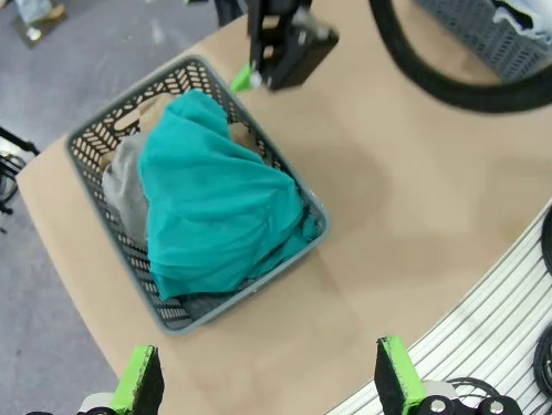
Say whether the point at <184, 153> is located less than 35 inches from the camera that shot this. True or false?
True
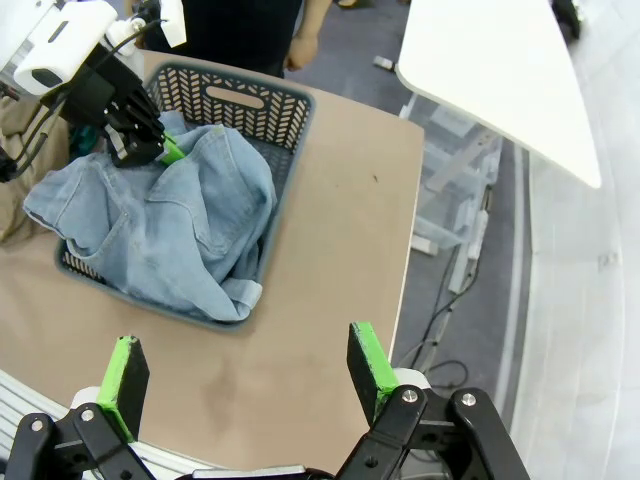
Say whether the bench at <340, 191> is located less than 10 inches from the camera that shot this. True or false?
False
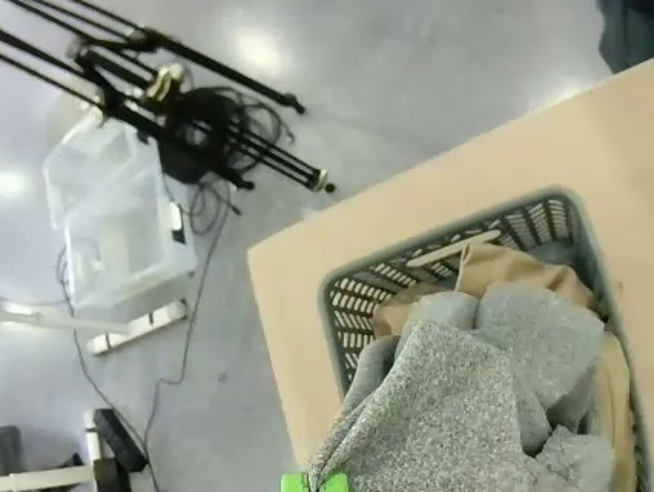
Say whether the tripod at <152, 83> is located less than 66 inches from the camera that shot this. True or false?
True
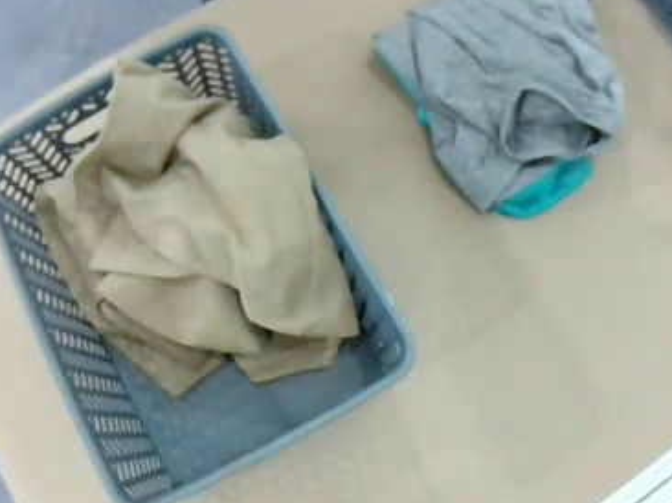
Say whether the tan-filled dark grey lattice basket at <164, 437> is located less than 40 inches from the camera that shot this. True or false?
True
